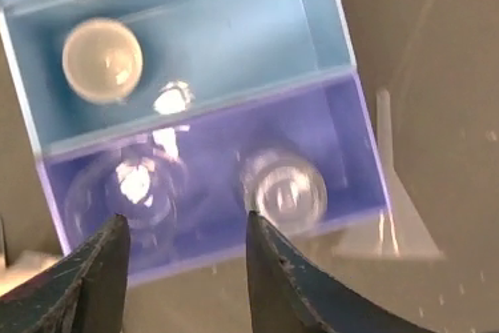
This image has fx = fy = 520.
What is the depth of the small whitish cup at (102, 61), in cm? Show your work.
Actual span ≈ 4.7 cm
Edges: (102, 19), (102, 104)
Apparent span = 104 - 19 = 85 px
Depth = focal length × actual span / apparent span = 520 × 4.7 / 85 = 28.8 cm
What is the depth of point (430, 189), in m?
0.34
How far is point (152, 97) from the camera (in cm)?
33.1
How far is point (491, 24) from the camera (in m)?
0.33
